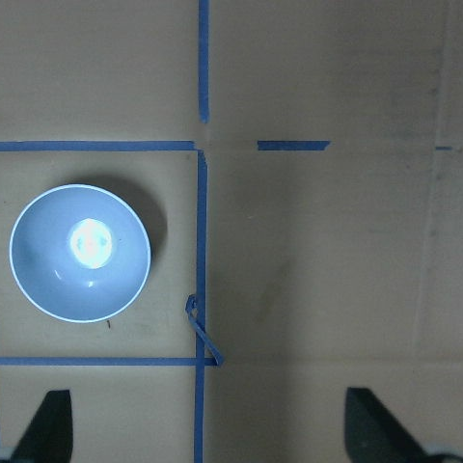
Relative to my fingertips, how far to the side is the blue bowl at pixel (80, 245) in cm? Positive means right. -11.5
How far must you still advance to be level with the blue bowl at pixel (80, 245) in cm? 31.8
